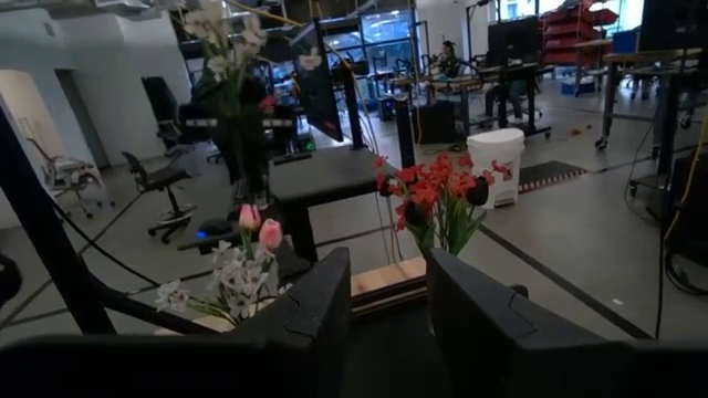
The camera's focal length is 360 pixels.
estimated depth of the point at x=603, y=207	2.82 meters.
3D distance between the point at x=603, y=207 and the point at x=460, y=226	2.84 meters.
est. distance the point at x=675, y=100 to the point at x=47, y=282	5.24 meters.
the point at x=460, y=226 camera depth	0.60 meters.
the point at x=47, y=282 range from camera	3.07 meters.
the point at x=135, y=69 z-depth	5.35 meters.
sensor-to-point at x=675, y=100 distance	2.66 meters.
the point at x=135, y=30 or the point at x=657, y=22 farther away	The point at x=135, y=30.
